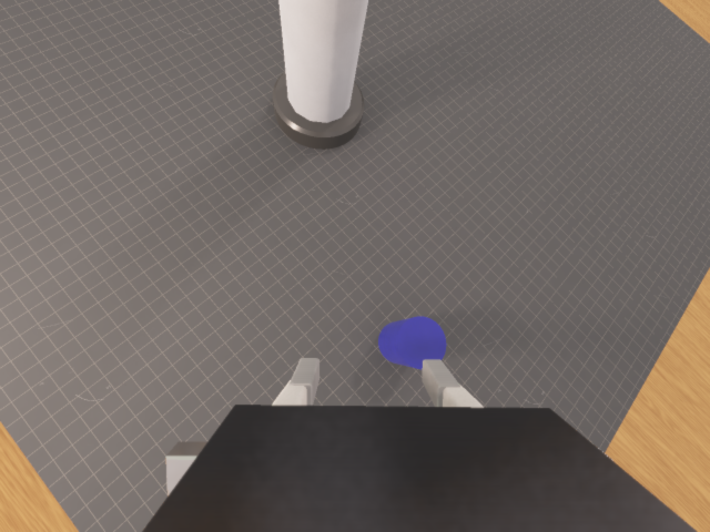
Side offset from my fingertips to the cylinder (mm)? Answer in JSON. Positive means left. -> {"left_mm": -31}
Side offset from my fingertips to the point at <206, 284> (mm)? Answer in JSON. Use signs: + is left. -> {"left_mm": 129}
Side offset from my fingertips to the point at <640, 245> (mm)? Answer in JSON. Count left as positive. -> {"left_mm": -314}
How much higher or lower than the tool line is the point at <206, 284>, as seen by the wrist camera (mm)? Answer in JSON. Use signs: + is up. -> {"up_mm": 31}
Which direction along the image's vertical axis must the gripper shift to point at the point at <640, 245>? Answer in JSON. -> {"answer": "up"}
